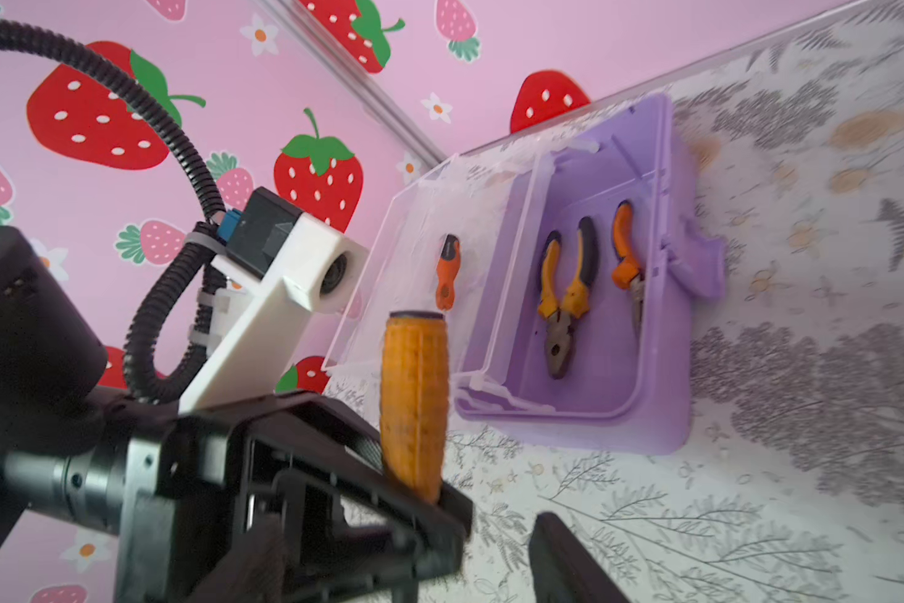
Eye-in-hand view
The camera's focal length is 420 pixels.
- Viewed from the camera, which direction does the orange-and-black handle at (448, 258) move if it trades places with the tool kit: left or right?
(A) left
(B) right
- B
- From which side of the photo should a sideways-moving cover start so that the tool kit stays visible longer than the orange-and-black handle, right or left?
(A) left
(B) right
- A
